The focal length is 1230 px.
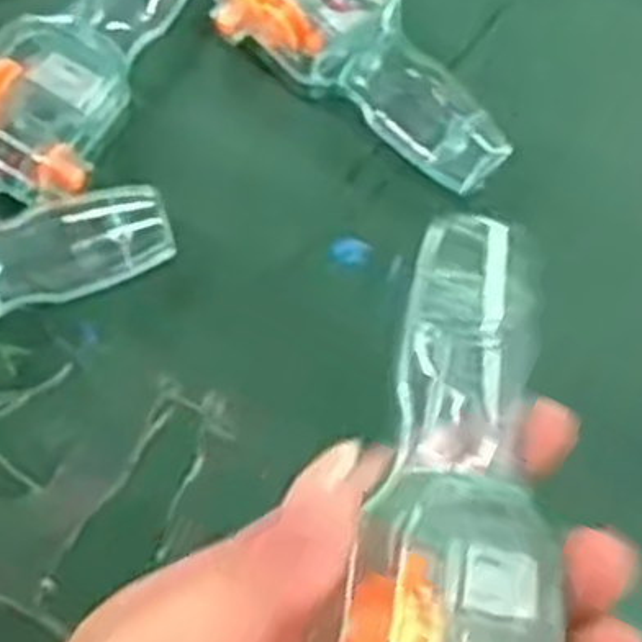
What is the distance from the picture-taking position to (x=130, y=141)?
45.0 centimetres

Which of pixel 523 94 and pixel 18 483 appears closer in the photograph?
pixel 18 483

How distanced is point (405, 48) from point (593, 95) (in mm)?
78

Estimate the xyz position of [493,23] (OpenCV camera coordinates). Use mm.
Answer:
(68, -116, 473)

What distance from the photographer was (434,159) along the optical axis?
43.2cm

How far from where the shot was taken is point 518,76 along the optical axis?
0.471 meters

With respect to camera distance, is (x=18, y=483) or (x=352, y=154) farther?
(x=352, y=154)

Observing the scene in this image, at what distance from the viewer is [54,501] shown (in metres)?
0.408

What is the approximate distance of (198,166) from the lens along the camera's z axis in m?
0.450

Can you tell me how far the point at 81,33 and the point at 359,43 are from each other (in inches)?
3.99

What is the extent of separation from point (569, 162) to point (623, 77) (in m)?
0.039

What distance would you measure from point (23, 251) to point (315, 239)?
0.101 metres

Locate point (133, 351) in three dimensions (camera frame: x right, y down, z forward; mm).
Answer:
(-64, 10, 424)

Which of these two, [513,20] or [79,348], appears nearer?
[79,348]

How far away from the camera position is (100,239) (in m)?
0.420

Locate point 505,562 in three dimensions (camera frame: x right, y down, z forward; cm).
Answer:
(4.0, 5.2, 27.1)

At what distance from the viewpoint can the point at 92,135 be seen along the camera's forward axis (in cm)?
43.7

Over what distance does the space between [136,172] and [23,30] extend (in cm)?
6.6

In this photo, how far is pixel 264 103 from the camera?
1.512ft

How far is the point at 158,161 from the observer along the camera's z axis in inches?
17.64

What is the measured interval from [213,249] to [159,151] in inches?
1.74
